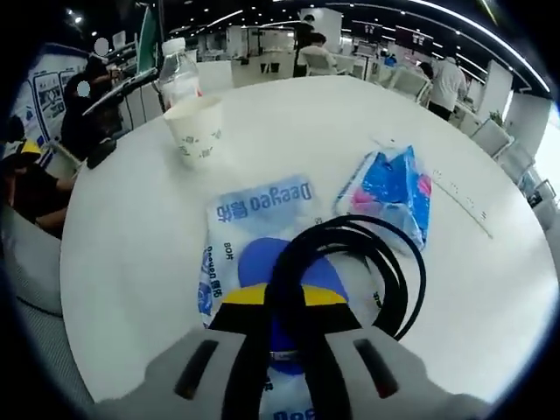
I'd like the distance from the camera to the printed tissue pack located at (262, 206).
16.5 centimeters
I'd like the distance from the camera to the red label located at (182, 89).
17.8 centimeters
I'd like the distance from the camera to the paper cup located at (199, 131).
17.6 centimeters
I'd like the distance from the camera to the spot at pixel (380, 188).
18.7 centimeters
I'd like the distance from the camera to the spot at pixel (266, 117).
32.4 centimeters
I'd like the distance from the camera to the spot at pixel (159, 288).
12.5 centimeters
